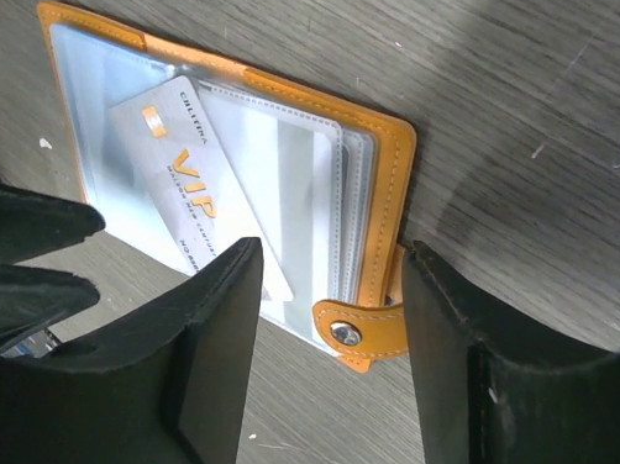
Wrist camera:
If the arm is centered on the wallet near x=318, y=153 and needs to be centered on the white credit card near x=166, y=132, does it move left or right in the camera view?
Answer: left
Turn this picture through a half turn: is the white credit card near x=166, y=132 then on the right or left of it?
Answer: right
